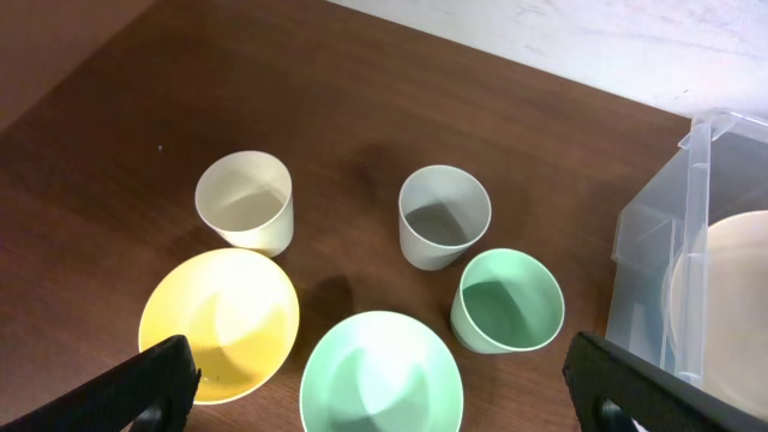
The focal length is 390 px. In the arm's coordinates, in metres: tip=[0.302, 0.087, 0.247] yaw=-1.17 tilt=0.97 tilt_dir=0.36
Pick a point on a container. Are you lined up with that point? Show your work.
Container: at (732, 174)
Spot straight below the gripper: (363, 410)
Gap right in the picture ≈ 0.317 m
Gap up in the picture ≈ 0.184 m
Picture right, in the arm's axes = (cos(yaw), sin(yaw)) = (cos(-1.17), sin(-1.17)) = (0.390, -0.921)
Picture up, in the arm's axes = (-sin(yaw), cos(yaw)) = (0.921, 0.390)
Move = gap right × picture right + gap up × picture up = 0.317 × (0.390, -0.921) + 0.184 × (0.921, 0.390) = (0.293, -0.220) m
Goal = tip + move = (0.302, 0.087) + (0.293, -0.220) = (0.595, -0.133) m
Length of the move = √(0.293² + (-0.220)²) = 0.366 m
Lined up (within 0.02 m)? 0.366 ≥ 0.02, so no
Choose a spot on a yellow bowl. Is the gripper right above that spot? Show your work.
Yellow bowl: at (222, 301)
Spot straight below the gripper: (363, 410)
Gap right in the picture ≈ -0.130 m
Gap up in the picture ≈ 0.087 m
Picture right, in the arm's axes = (cos(yaw), sin(yaw)) = (cos(-1.17), sin(-1.17)) = (0.390, -0.921)
Picture up, in the arm's axes = (-sin(yaw), cos(yaw)) = (0.921, 0.390)
Move = gap right × picture right + gap up × picture up = -0.130 × (0.390, -0.921) + 0.087 × (0.921, 0.390) = (0.029, 0.154) m
Goal = tip + move = (0.302, 0.087) + (0.029, 0.154) = (0.331, 0.241) m
Length of the move = √(0.029² + 0.154²) = 0.157 m
Lined up (within 0.02 m)? 0.157 ≥ 0.02, so no
